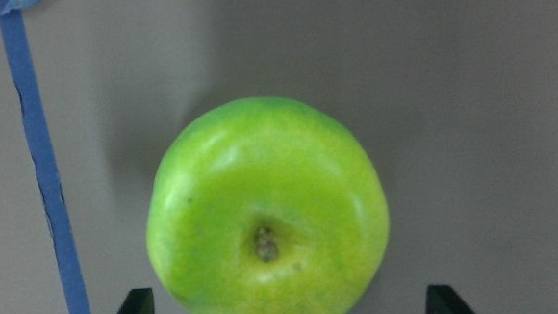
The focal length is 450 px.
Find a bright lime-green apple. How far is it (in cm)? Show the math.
Location: (268, 216)
Endpoints: (152, 196), (388, 241)
Size in pixels = √((388 − 152)² + (241 − 196)²) = 240 px
True size ≈ 8.4 cm
Distance = focal length × true size / size in pixels = 450 × 8.4 / 240 = 15.8 cm
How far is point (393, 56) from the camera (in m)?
0.174
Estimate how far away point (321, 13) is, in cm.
17.2
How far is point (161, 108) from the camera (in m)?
0.175
